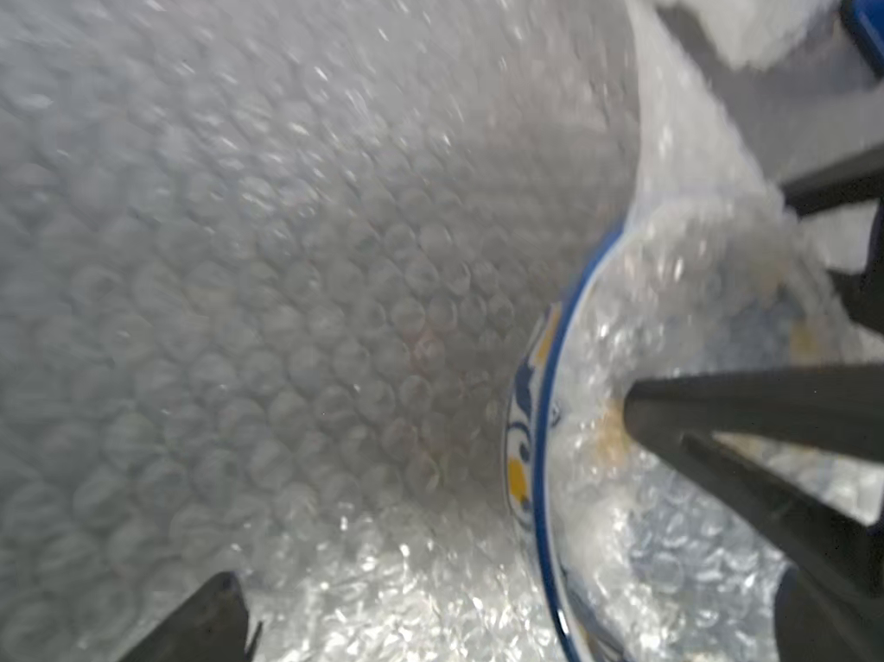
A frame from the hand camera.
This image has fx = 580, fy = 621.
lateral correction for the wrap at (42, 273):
Left.
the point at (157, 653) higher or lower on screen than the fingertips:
Lower.
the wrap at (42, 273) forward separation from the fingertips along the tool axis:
2.9 cm.
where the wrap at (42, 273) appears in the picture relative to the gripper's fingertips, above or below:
Above.
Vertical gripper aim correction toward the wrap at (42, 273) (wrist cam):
Up.
